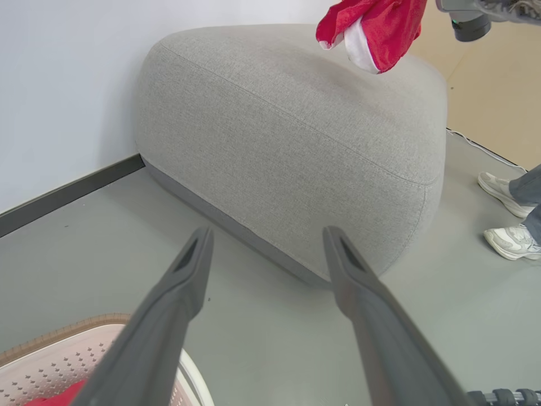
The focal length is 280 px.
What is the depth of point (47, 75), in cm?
39.6
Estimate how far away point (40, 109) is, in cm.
41.6
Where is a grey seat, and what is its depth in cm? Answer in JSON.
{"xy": [285, 136], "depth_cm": 39.1}
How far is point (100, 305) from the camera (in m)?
0.435
